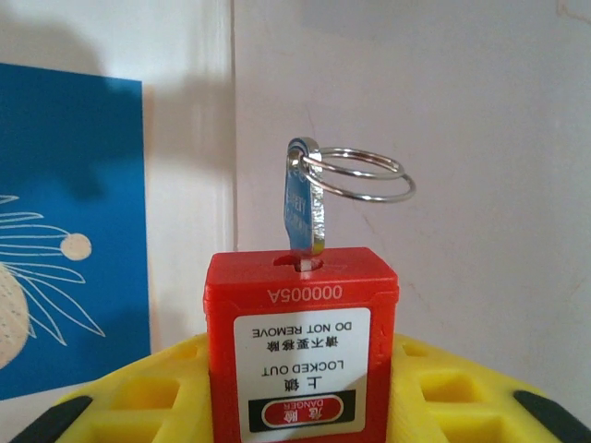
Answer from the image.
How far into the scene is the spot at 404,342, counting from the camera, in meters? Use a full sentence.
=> The estimated depth of the spot at 404,342 from the camera is 0.084 meters.
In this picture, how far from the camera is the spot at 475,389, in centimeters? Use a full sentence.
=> In camera coordinates, the spot at 475,389 has a depth of 6.7 centimeters.
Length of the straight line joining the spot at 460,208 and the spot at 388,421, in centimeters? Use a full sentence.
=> A straight line from the spot at 460,208 to the spot at 388,421 would be 16.1 centimeters long.
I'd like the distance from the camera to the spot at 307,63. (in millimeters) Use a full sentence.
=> In this image, the depth of the spot at 307,63 is roughly 349 millimeters.
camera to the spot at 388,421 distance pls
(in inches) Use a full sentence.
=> Looking through the camera, the spot at 388,421 is about 2.9 inches away.
